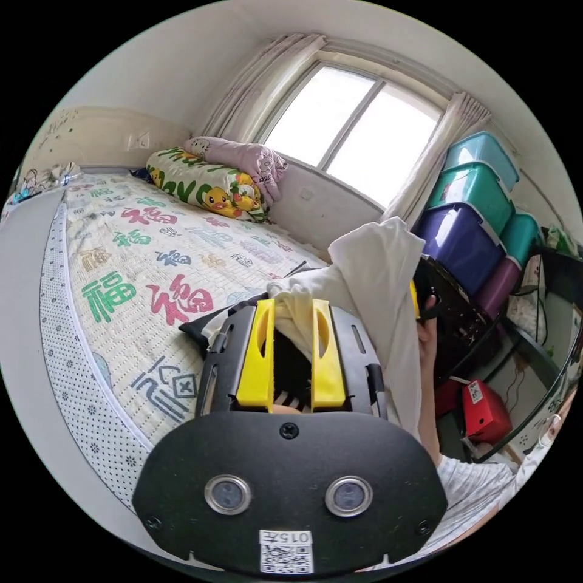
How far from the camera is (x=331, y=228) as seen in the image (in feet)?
4.997

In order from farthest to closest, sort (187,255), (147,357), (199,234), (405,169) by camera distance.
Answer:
1. (405,169)
2. (199,234)
3. (187,255)
4. (147,357)

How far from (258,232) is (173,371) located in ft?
3.381

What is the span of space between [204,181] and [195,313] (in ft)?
3.412

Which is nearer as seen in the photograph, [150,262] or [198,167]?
[150,262]

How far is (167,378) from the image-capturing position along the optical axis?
18.6 cm

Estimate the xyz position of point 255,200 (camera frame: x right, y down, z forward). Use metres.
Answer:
(-0.306, -0.779, 1.228)

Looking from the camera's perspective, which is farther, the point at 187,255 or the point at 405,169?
the point at 405,169

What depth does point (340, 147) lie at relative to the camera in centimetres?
135.5

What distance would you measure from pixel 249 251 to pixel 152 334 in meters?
0.568

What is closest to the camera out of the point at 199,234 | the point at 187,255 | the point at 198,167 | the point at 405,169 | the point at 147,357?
the point at 147,357

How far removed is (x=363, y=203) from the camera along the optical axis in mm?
1367

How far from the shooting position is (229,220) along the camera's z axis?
3.302ft

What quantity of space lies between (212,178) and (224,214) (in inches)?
10.30

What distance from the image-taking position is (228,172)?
0.901m

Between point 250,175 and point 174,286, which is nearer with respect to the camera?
point 174,286

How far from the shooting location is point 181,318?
0.281 metres

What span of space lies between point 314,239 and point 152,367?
1.612 metres

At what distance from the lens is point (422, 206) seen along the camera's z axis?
1011 mm

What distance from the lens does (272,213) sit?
63.47 inches

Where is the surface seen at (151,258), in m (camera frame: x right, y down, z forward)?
(-0.376, -0.103, 0.351)

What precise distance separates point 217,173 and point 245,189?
241 millimetres

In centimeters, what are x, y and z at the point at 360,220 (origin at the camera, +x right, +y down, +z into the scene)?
(62.5, -71.7, 142.0)
